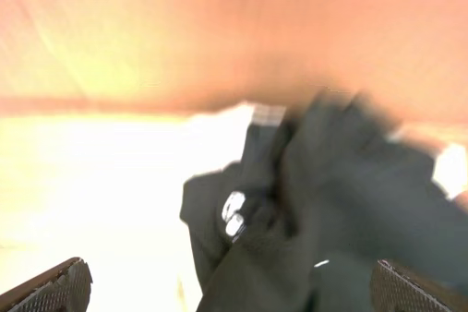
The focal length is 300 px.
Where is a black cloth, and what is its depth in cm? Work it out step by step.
Location: (326, 162)
Edges: (195, 266), (432, 183)
Span in pixels = √((432 − 195)² + (266 − 183)²) = 251 px
Real span ≈ 23.1 cm
Distance = focal length × real span / span in pixels = 300 × 23.1 / 251 = 27.6 cm
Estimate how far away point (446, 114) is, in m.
0.415
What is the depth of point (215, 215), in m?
0.282
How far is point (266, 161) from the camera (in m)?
0.280
